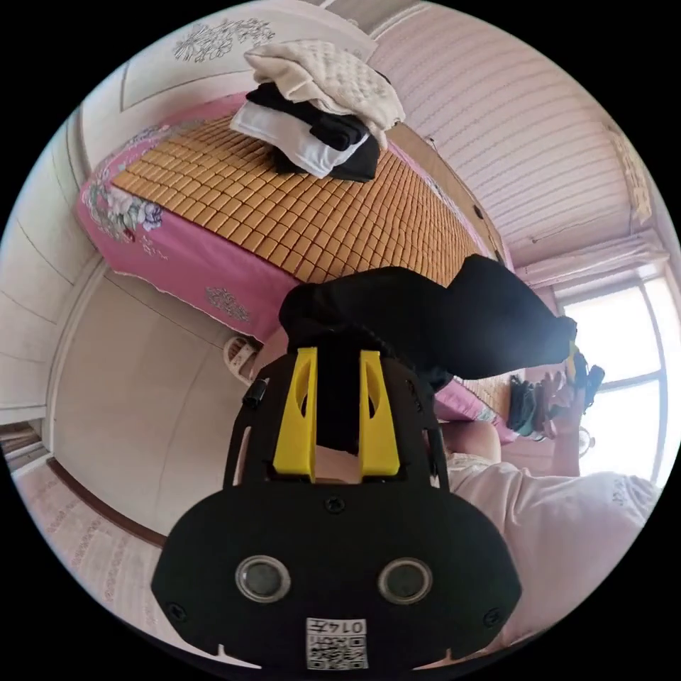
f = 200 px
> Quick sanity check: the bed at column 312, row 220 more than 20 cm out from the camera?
yes
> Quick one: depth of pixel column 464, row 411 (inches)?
approx. 22.9 in
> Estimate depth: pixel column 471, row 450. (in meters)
approx. 0.516 m
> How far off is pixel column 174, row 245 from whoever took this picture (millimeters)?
approx. 231 mm
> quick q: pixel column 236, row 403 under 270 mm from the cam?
no
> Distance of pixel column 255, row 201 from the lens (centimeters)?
approx. 27.7 cm
